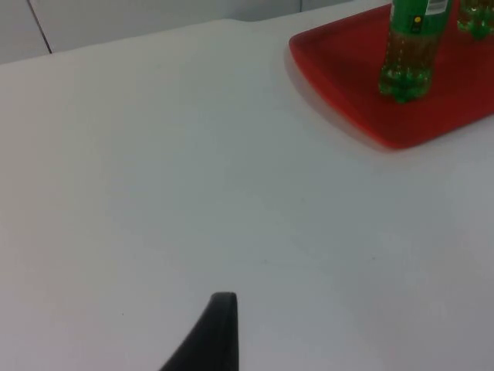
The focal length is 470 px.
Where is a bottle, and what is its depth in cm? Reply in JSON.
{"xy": [417, 25], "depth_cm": 50.0}
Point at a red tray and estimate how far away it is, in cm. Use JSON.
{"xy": [338, 56], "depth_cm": 65.2}
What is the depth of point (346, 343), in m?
0.398
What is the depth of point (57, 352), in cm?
40.6
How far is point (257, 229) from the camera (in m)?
0.477
